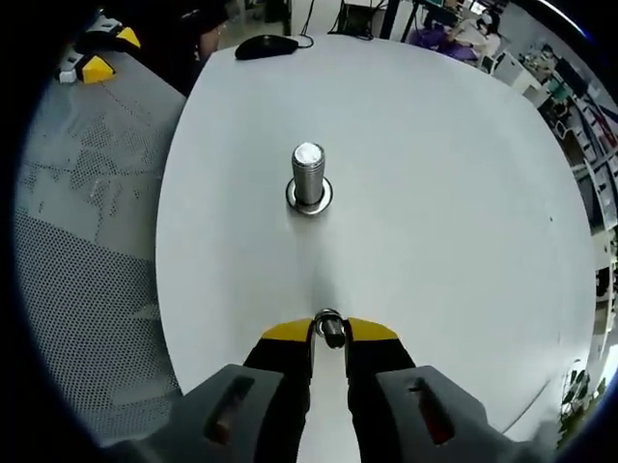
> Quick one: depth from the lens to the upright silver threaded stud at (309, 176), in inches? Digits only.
4.7
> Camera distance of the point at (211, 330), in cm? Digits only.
14.1
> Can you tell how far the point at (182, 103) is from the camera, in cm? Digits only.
21.9
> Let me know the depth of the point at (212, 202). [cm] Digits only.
17.2
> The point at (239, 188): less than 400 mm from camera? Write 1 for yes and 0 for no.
1
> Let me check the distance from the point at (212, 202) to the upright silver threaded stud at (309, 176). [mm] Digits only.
109
